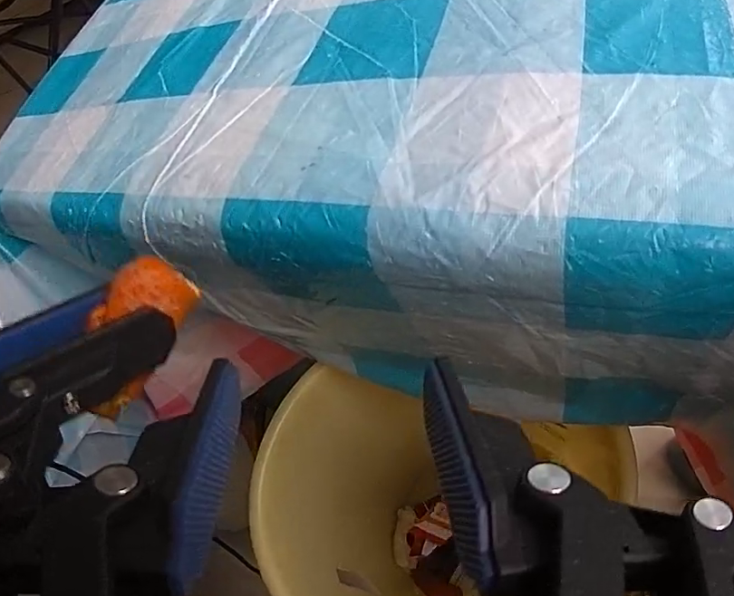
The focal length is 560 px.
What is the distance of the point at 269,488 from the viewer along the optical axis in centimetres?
31.7

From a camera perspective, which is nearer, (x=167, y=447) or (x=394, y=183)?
(x=167, y=447)

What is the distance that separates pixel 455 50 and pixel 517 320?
0.313 ft

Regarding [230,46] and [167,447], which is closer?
[167,447]

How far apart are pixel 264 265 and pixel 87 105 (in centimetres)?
16.7

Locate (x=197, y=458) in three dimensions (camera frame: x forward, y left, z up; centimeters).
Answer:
(8.5, 2.7, -2.7)

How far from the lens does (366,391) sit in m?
0.380

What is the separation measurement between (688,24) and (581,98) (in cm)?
5.4

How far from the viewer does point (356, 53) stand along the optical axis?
199 mm

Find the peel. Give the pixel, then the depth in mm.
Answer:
[148,289], 147 mm

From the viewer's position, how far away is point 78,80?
0.936 feet

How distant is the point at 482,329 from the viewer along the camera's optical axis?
18.8cm

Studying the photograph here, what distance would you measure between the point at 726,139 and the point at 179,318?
0.530 feet

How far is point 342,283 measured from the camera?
0.179 m

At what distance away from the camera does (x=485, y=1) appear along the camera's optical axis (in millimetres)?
189

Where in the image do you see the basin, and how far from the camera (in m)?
(324, 529), 0.365 m

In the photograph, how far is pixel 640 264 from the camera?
0.419 feet

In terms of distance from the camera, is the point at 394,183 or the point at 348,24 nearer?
the point at 394,183

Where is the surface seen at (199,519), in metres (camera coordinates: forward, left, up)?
(0.079, 0.025, -0.035)
